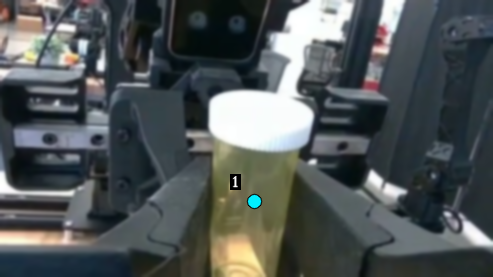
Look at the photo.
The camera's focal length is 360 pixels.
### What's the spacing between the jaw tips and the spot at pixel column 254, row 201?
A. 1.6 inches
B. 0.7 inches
B.

